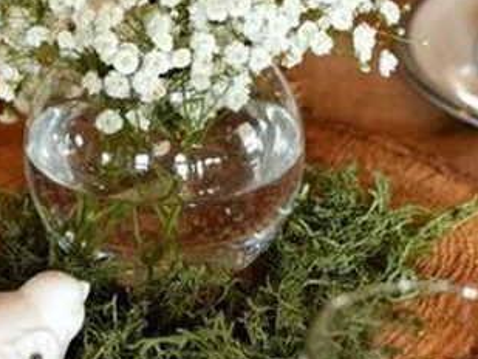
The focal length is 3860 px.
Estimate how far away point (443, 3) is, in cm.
187.7
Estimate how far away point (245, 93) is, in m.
1.507
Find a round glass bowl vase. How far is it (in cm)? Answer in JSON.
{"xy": [164, 181], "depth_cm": 154.2}
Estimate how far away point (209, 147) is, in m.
1.551
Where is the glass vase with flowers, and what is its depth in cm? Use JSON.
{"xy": [169, 13], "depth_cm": 148.1}
